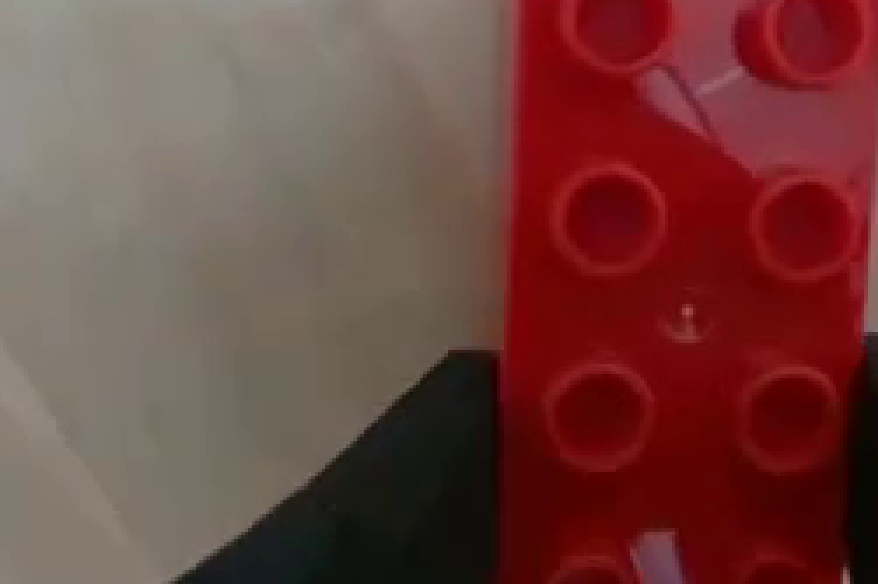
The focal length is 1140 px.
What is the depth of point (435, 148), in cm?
9.9
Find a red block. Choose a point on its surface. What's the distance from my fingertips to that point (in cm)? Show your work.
Where the fingertips would meet: at (646, 393), depth ≈ 10.9 cm
Red block: at (687, 292), depth ≈ 9.0 cm
Ahead = object depth − fingertip depth = 9.0 − 10.9 = -1.9 cm
Right of the fingertips ≈ 0.1 cm
Down from the fingertips ≈ -1.1 cm
Total distance = √(ahead² + right² + down²) = √((-1.9)² + 0.1² + (-1.1)²) = 2.2 cm
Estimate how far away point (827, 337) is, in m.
0.090
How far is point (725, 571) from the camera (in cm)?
9.1
